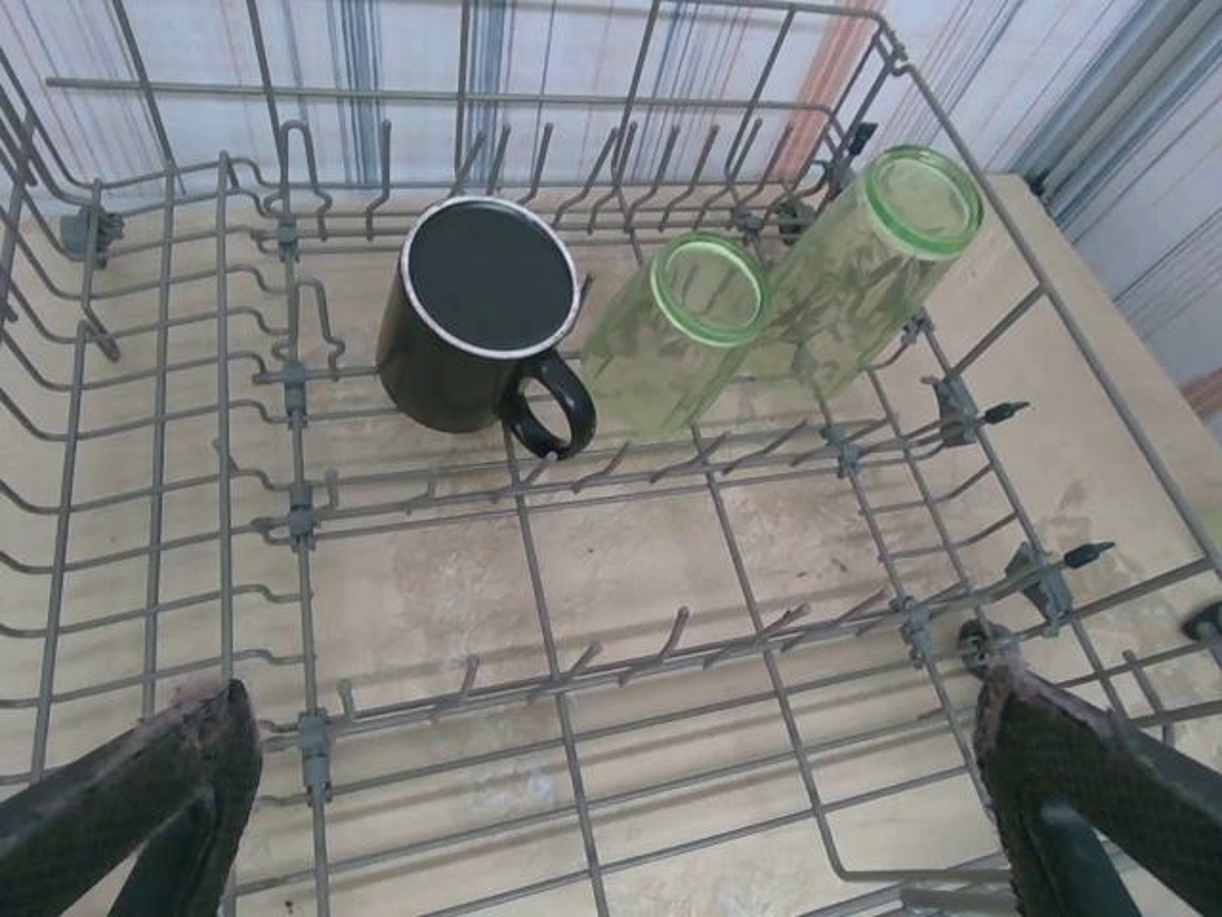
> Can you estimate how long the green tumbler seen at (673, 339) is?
About 109 mm, I think.
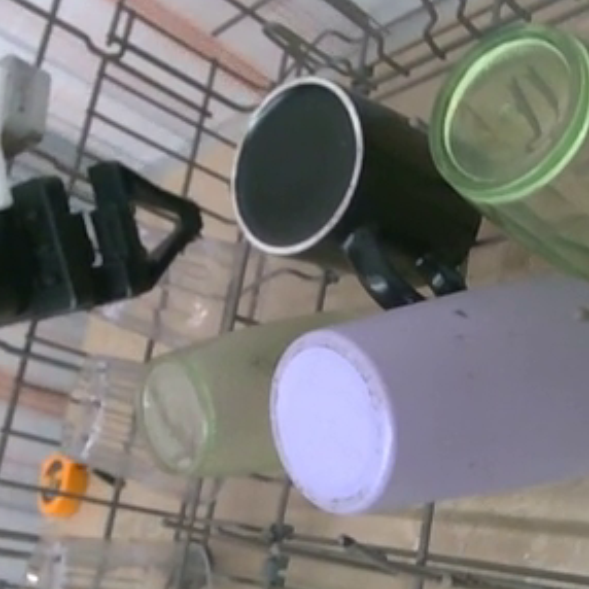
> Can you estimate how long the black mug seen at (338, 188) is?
About 115 mm, I think.
